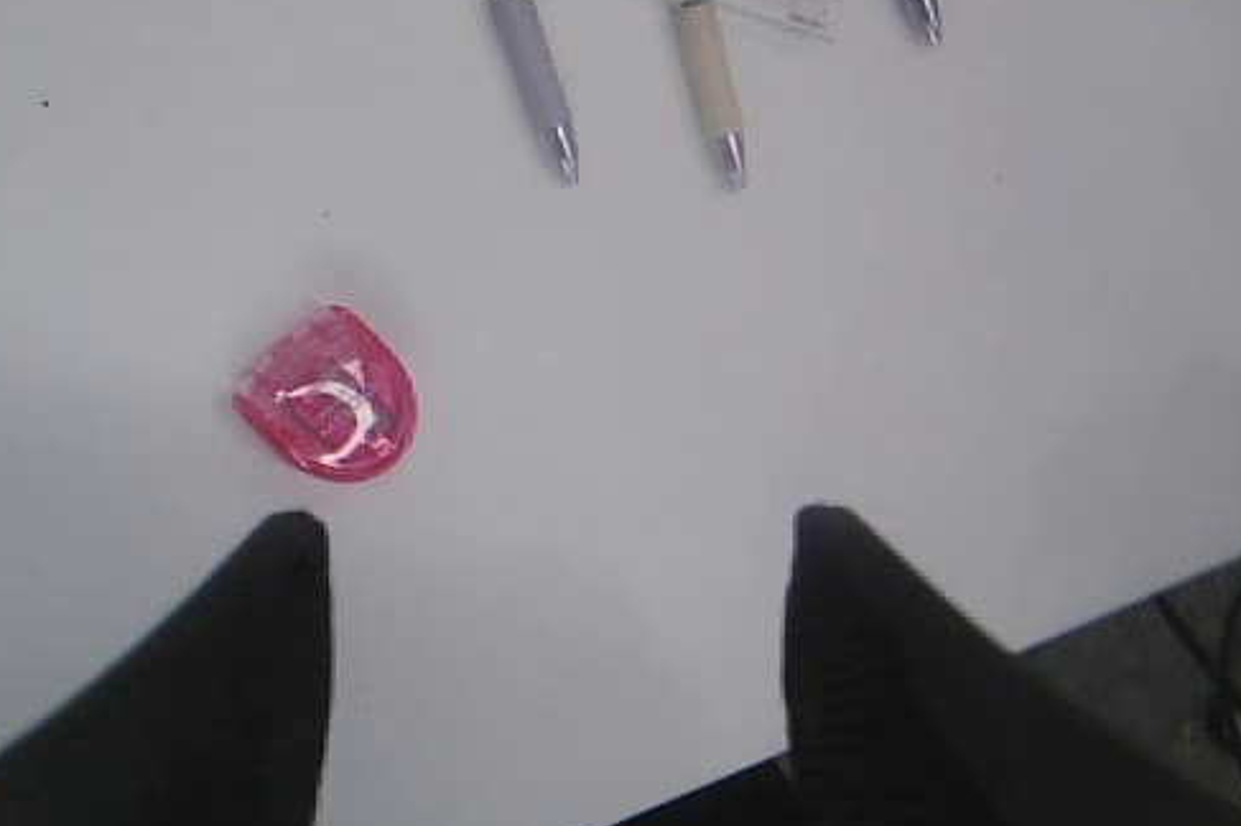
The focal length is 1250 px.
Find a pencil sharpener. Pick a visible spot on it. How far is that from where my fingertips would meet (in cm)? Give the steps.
Where the fingertips would meet: pixel (564, 599), depth ≈ 12.0 cm
Pencil sharpener: pixel (329, 398), depth ≈ 30.6 cm
Forward = object depth - fingertip depth = 30.6 - 12.0 = 18.6 cm
Right of the fingertips ≈ -5.4 cm
Down from the fingertips ≈ 0.0 cm
Total distance = √(forward² + right² + down²) = √(18.6² + (-5.4)² + 0.0²) = 19.4 cm
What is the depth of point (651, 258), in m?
0.355
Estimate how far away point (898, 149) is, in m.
0.385
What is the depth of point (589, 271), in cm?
34.8
